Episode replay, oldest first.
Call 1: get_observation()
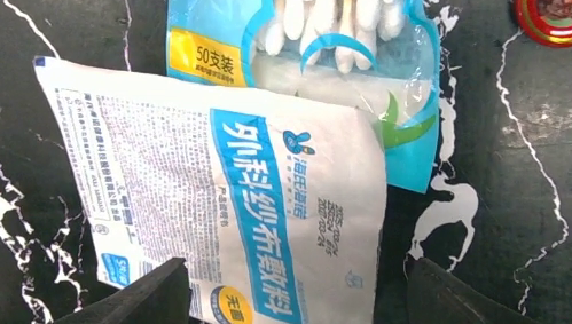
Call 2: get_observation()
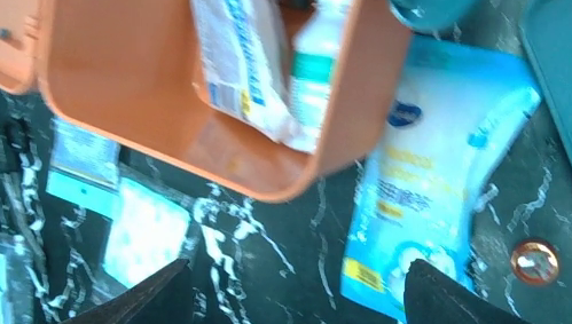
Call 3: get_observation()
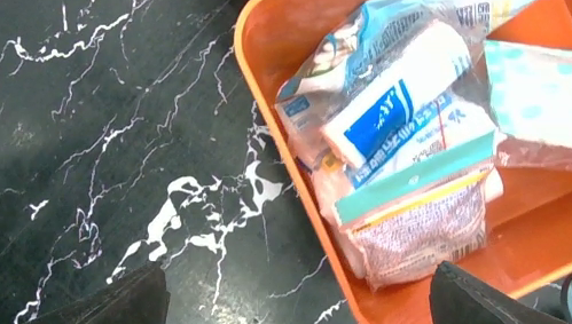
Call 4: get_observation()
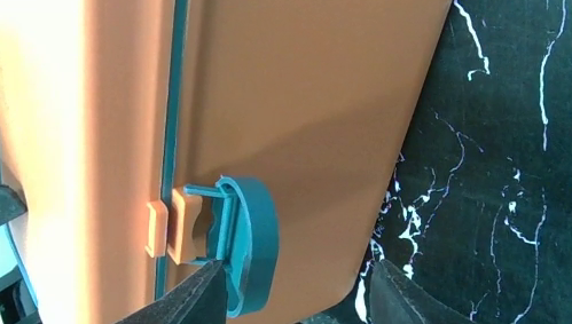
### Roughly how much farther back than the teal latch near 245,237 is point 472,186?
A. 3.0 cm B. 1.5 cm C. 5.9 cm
C

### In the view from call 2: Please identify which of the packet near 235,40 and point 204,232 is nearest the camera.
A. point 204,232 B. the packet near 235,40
B

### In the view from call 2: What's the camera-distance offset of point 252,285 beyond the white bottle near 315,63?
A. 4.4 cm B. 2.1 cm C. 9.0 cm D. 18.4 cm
C

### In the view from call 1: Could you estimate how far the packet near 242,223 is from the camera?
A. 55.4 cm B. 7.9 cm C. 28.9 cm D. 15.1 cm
D

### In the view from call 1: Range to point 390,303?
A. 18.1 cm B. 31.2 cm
A

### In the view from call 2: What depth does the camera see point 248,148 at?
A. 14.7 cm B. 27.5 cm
B

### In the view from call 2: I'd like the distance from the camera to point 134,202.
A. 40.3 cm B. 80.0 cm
A

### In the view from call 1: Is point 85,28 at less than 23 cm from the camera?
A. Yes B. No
A

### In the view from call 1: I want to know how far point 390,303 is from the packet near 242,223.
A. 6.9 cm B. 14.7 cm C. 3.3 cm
A

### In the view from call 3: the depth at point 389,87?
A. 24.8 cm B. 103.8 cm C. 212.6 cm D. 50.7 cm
A

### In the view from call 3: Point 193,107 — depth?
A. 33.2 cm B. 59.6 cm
A

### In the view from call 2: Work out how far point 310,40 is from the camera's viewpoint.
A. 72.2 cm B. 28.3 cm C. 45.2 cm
B

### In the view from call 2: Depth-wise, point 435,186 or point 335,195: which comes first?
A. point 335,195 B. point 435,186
B

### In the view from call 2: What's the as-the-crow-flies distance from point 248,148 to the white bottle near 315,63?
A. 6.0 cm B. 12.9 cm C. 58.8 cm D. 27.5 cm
A

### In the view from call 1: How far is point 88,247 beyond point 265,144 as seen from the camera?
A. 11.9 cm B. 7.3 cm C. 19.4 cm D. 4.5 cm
B

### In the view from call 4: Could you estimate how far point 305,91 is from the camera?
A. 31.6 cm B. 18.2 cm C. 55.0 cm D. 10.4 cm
B

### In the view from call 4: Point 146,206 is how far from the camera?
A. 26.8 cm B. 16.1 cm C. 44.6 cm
B

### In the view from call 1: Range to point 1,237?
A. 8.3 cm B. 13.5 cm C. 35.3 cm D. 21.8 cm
D

